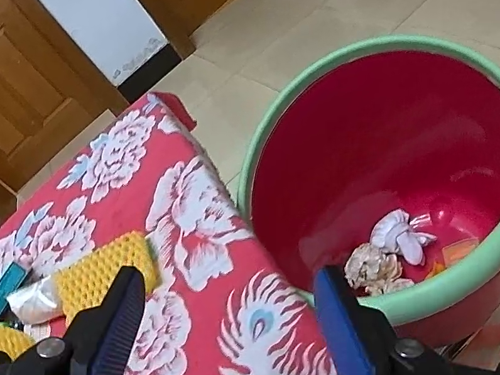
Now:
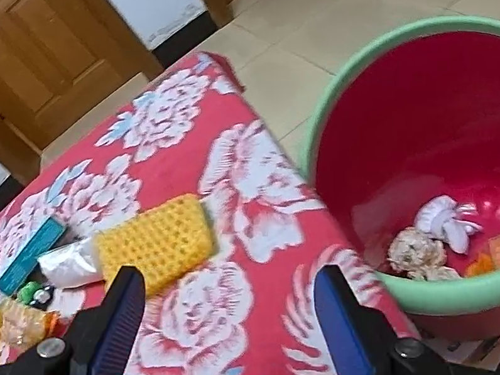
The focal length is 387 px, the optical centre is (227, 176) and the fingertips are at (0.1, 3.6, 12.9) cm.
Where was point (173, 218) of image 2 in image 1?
[121, 255]
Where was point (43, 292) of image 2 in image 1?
[13, 329]
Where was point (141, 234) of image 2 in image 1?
[93, 271]
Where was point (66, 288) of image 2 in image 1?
[33, 323]
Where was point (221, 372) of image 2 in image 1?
out of view
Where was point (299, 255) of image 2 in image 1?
[231, 283]
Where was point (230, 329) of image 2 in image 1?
[173, 352]
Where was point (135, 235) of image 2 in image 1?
[89, 272]
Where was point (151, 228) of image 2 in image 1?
[101, 265]
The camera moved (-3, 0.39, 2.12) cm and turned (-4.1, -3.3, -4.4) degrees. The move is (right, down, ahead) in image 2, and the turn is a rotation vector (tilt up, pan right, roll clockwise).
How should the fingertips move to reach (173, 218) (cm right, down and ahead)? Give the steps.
In image 1: (121, 255)
Lens distortion: too large to triangulate
Depth ≈ 26.3 cm
Right of the camera = (x - centre x) × depth / focal length = (173 - 227) × 26.3 / 387 = -3.7 cm
Down from the camera = (y - centre y) × depth / focal length = (218 - 176) × 26.3 / 387 = 2.9 cm
Offset = (right, down, depth) - fingertips = (-3.7, 2.9, 26.3) - (0.1, 3.6, 12.9) = (-3.8, -0.7, 13.4) cm
Is that point where the fingertips would close? no
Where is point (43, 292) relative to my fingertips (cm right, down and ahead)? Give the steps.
In image 1: (13, 329)
Lens distortion: too large to triangulate
Depth ≈ 30.1 cm
Right of the camera ≈ -16.2 cm
Down from the camera ≈ 10.2 cm
Offset = (right, down, depth) - fingertips = (-16.2, 10.2, 30.1) - (0.1, 3.6, 12.9) = (-16.3, 6.6, 17.2) cm
Is that point where the fingertips would close? no
